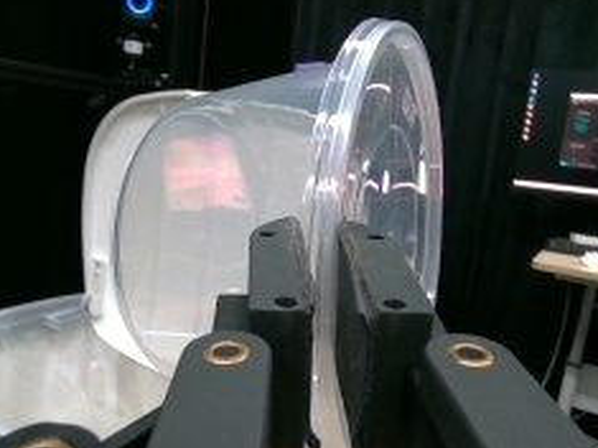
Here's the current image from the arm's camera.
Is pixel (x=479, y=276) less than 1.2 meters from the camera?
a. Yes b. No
b.

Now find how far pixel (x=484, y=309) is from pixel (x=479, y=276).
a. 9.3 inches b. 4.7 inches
b.

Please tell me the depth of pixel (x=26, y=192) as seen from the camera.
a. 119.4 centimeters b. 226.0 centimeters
a.

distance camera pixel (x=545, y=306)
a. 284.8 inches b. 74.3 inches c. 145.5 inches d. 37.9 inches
b.

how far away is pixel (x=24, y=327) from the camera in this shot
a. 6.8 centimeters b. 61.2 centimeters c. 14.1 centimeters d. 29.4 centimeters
d.

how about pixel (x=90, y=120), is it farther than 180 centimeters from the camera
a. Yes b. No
b.

